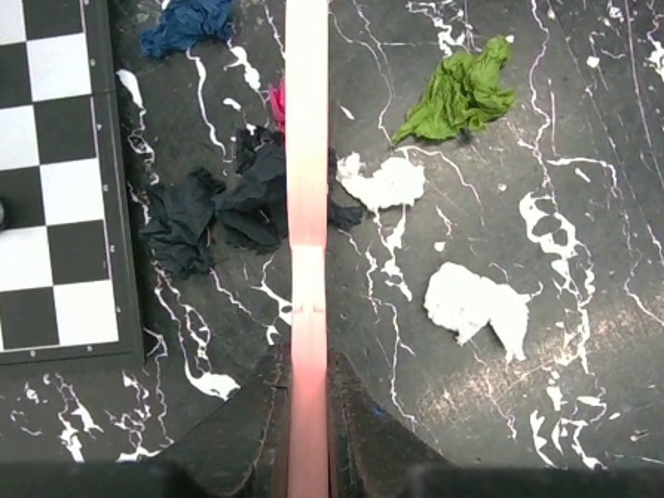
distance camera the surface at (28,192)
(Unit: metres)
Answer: 0.338
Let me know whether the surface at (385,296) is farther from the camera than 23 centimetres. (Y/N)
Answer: Y.
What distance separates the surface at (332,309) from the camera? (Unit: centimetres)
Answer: 34.6
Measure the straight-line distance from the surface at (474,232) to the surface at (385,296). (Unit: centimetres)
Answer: 6.4
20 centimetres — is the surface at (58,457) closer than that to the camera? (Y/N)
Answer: N.
